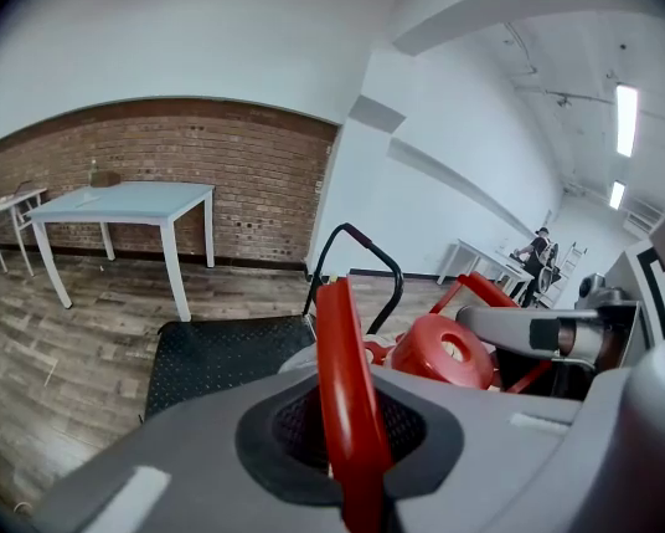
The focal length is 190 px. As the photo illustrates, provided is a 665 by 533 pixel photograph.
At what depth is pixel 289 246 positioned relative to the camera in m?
1.807

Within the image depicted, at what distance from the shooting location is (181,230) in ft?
4.613

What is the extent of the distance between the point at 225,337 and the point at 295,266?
113.4 cm

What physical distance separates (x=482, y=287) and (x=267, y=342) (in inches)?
39.35

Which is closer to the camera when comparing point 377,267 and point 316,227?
point 316,227

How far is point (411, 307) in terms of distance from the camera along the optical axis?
1.866 metres

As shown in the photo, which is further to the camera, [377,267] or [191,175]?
[377,267]

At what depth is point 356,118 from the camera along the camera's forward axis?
1206 millimetres

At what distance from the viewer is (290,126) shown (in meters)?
1.273

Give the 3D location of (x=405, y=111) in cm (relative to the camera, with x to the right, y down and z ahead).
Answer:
(53.2, -117.3, 111.2)

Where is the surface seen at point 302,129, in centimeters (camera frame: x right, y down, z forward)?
(-25.2, -110.3, 131.2)

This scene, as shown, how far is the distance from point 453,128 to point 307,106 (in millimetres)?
1499

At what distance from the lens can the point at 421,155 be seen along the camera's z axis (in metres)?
1.634

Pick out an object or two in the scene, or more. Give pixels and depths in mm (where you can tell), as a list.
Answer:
- cap (446, 348)
- brick wall (191, 153): 1145 mm

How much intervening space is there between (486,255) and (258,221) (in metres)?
2.587

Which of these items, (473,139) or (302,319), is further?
(473,139)

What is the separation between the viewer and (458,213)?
2.180 m

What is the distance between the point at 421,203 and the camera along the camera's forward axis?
1.944m
